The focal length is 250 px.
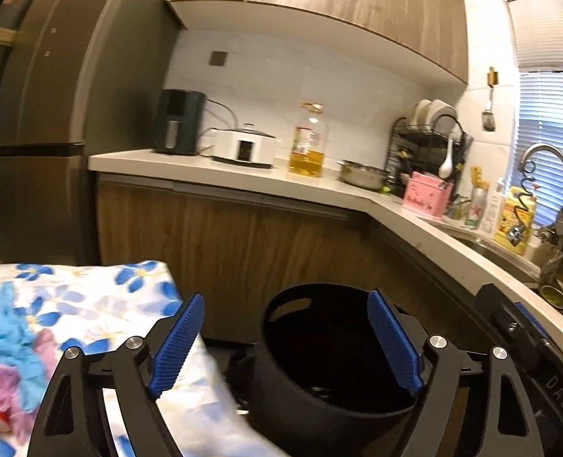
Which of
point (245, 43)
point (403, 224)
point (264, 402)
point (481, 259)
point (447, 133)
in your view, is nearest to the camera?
point (264, 402)

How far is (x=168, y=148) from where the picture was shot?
0.904 metres

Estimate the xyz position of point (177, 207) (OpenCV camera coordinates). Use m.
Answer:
(-0.333, -0.069, 0.732)

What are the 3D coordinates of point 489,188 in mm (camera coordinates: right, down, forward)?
(882, -176, 743)

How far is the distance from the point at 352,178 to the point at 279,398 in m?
1.052

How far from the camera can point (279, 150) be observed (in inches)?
48.00

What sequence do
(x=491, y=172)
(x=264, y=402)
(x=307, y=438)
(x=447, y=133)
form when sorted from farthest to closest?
(x=447, y=133) > (x=491, y=172) > (x=264, y=402) > (x=307, y=438)

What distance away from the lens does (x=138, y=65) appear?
0.722m

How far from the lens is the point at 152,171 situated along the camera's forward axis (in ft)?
2.211

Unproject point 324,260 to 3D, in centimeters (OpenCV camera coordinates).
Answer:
(15.1, 11.0, 83.7)

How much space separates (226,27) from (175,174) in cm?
93.1

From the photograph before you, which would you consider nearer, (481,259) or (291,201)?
(481,259)

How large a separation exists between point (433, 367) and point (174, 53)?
151.7 centimetres

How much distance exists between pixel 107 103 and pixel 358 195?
3.146 ft

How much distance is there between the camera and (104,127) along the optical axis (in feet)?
2.169

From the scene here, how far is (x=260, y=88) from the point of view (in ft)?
3.658

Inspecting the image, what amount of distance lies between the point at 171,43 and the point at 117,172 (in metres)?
0.828

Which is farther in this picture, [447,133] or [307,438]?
[447,133]

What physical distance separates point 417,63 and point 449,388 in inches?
53.86

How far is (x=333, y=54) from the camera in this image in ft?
3.502

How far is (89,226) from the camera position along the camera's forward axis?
0.687 m

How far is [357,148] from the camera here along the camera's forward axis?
1260 millimetres

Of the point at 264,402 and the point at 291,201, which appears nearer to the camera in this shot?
the point at 264,402
